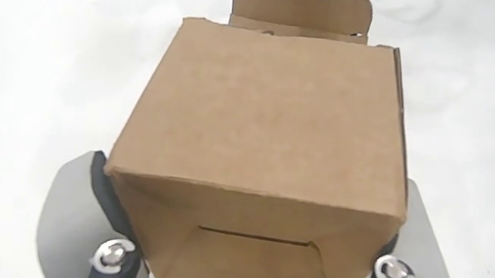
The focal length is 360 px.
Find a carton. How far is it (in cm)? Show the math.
Position in the image: (264, 130)
Edge pixels: (129, 118), (406, 169)
Size in pixels = √((406 - 129)² + (169 - 118)²) = 282 px
True size ≈ 7.9 cm
Distance from the camera = focal length × true size / size in pixels = 360 × 7.9 / 282 = 10.1 cm
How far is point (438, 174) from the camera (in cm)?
20.3
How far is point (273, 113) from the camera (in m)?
0.11
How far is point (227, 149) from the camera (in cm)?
9.8
